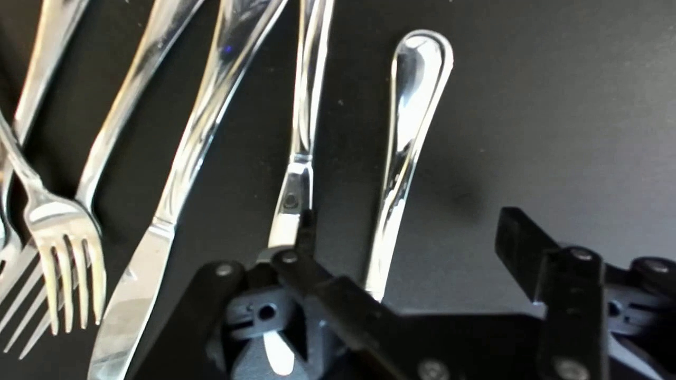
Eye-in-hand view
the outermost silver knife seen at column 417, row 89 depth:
159 mm
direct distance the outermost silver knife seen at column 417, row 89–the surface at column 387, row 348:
113 mm
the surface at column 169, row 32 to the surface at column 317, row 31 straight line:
56 mm
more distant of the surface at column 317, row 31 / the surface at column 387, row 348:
the surface at column 317, row 31
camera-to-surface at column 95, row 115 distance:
154 mm
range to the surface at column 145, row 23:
145 mm
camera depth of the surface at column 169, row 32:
146 mm
